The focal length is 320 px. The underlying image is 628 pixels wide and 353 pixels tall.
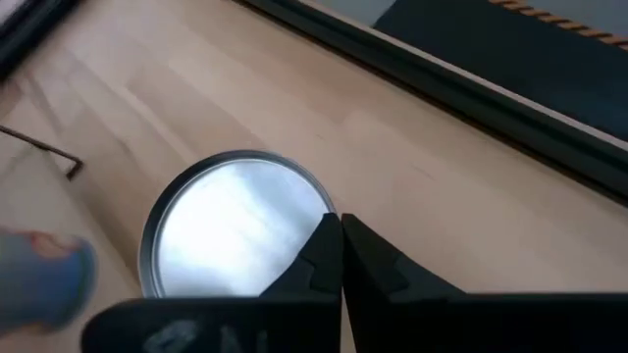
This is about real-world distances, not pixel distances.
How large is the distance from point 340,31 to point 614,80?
0.641 ft

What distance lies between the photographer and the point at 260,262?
0.324ft

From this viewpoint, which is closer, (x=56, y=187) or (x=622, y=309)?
(x=622, y=309)

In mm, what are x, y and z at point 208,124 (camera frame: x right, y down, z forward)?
(-99, -50, 301)

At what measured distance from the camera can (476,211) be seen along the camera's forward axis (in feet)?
0.674

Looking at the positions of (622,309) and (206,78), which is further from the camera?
(206,78)

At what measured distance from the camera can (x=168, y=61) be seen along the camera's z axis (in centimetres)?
35.1

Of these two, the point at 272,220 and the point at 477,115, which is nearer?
the point at 272,220

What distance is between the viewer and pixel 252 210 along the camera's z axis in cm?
10.1

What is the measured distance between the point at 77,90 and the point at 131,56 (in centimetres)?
8.4

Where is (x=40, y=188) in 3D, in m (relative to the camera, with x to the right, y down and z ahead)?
(-0.238, 0.011, 0.274)

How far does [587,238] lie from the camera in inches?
7.20

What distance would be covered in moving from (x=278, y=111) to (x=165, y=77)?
151mm

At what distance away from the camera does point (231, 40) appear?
33.3 centimetres

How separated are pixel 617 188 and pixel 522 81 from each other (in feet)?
0.279

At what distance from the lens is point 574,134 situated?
0.190 metres

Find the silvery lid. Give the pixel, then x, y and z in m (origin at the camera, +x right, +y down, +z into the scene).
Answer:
(230, 230), at (-0.026, 0.017, 0.100)

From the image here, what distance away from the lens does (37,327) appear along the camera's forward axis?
0.218 meters
